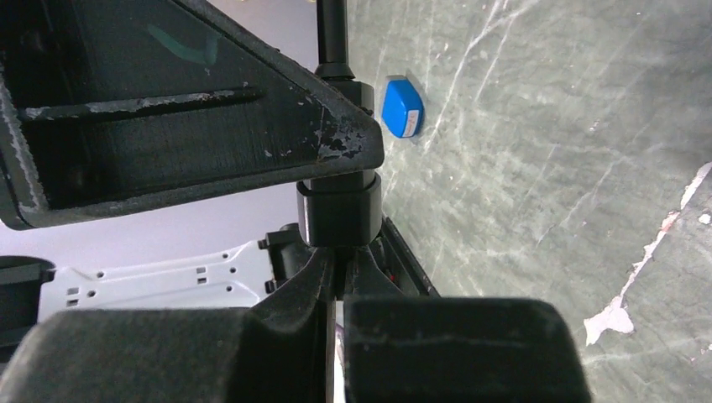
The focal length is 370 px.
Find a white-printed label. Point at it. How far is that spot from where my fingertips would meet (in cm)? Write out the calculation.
Where the fingertips would meet: pixel (348, 245), depth ~ 14.9 cm
White-printed label: pixel (414, 113), depth ~ 32.5 cm
Forward = object depth - fingertip depth = 32.5 - 14.9 = 17.6 cm
Right of the fingertips ~ 5.2 cm
Down from the fingertips ~ -9.5 cm
Distance = sqrt(forward**2 + right**2 + down**2) = sqrt(17.6**2 + 5.2**2 + (-9.5)**2) = 20.7 cm
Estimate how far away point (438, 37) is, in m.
0.29
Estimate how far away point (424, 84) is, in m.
0.32
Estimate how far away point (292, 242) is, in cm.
39.1
